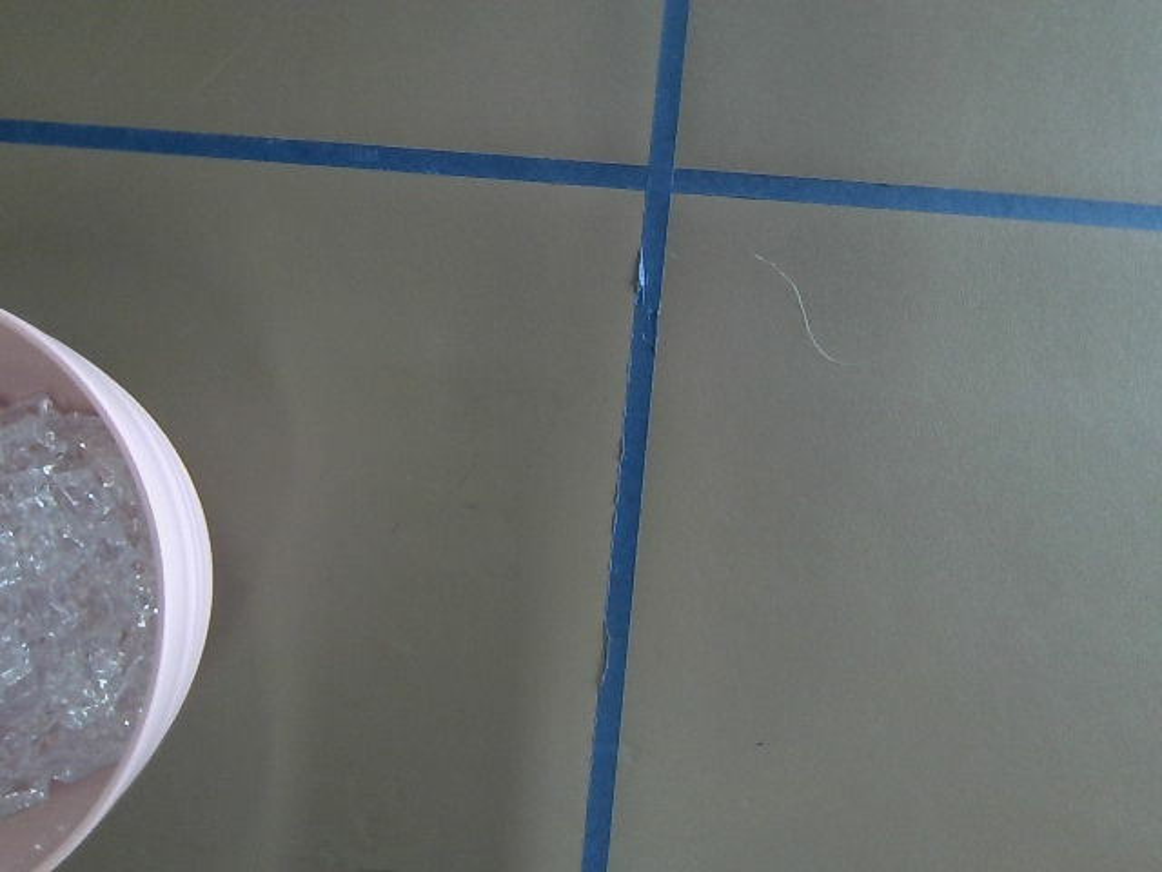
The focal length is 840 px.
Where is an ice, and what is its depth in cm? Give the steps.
Position in the image: (78, 585)
Edges: (78, 415), (78, 778)
Size in pixels = 778 - 415 = 363 px
True size ≈ 13.1 cm
Depth = focal length × true size / size in pixels = 840 × 13.1 / 363 = 30.3 cm
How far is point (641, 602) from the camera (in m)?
0.33
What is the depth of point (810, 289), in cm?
33.5
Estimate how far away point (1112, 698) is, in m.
0.33
